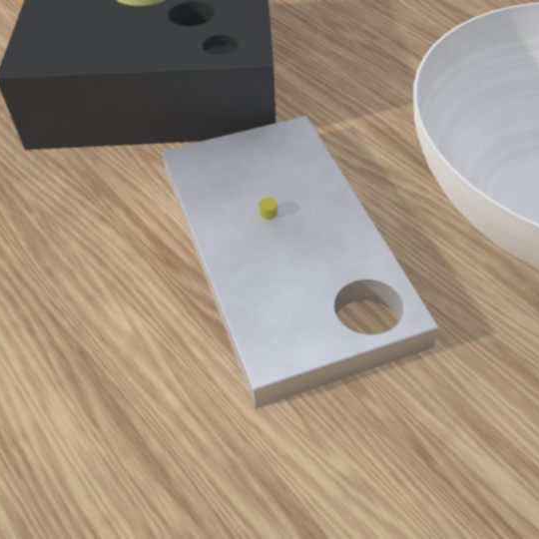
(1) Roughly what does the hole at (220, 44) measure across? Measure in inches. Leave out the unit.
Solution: 0.9
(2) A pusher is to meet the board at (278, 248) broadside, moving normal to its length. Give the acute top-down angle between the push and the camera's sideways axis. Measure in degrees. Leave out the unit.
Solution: 17
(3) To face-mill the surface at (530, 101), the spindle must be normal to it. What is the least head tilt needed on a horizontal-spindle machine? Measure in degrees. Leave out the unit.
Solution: 42
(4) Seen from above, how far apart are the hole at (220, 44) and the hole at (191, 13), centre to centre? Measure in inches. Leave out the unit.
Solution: 1.7
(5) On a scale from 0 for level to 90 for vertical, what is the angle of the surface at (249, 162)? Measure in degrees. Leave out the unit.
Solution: 0
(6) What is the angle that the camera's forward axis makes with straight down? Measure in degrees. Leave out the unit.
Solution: 40
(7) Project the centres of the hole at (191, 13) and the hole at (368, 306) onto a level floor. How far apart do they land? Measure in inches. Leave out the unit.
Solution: 9.4
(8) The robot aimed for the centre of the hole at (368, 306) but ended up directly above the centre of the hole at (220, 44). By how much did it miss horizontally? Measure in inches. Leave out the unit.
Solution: 7.7
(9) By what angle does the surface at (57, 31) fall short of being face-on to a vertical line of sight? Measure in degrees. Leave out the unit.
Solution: 0
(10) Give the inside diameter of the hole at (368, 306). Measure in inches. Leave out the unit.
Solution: 1.4
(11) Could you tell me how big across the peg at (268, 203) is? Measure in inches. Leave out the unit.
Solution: 0.4
